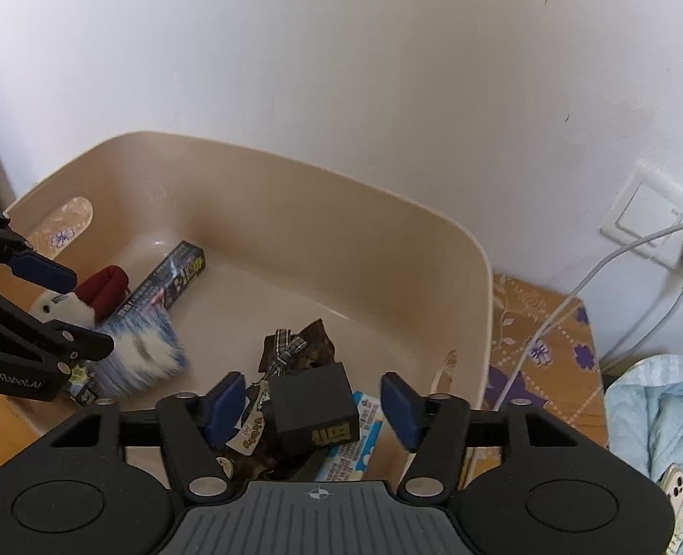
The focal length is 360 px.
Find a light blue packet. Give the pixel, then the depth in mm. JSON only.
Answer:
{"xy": [355, 447], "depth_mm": 176}

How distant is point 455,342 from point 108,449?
175 millimetres

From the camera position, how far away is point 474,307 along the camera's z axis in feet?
0.593

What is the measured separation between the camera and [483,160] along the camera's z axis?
0.924 feet

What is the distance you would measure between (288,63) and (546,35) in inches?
8.22

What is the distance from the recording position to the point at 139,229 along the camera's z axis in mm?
292

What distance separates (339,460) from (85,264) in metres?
0.254

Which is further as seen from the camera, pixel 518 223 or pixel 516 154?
pixel 518 223

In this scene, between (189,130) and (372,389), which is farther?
(189,130)

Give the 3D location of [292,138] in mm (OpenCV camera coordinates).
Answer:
(-44, -126, 305)

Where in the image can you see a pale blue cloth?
[655,417]

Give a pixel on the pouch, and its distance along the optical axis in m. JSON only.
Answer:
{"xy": [302, 349], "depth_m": 0.223}

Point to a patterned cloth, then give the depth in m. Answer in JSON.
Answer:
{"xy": [542, 344], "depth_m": 0.305}

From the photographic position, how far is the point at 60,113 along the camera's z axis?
1.009 ft

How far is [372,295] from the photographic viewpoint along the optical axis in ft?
0.875

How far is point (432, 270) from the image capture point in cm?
22.4

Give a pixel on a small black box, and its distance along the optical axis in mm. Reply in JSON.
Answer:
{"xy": [316, 412], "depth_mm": 159}

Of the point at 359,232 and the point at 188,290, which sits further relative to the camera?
the point at 188,290

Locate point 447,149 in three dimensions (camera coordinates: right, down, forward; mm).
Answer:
(91, -108, 283)

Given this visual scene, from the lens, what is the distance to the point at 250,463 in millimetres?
170

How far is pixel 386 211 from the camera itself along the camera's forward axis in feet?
0.722

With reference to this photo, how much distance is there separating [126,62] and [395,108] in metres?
0.269

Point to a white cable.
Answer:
(616,254)
